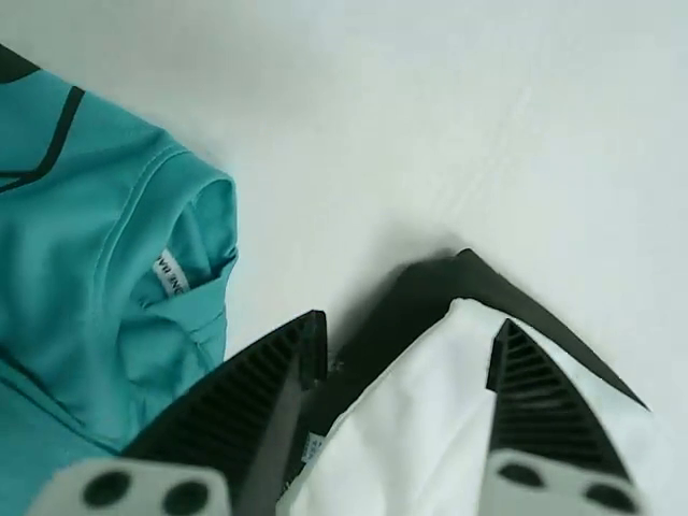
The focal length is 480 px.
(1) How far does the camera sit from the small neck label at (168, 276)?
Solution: 20.5 cm
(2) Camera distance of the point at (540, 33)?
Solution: 24.0 cm
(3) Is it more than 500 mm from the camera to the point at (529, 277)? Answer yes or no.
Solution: No
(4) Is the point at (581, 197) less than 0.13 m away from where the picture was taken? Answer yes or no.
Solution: No
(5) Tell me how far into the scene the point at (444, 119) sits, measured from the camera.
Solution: 23.4 cm
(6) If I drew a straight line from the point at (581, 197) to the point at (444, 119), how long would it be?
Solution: 8.6 cm
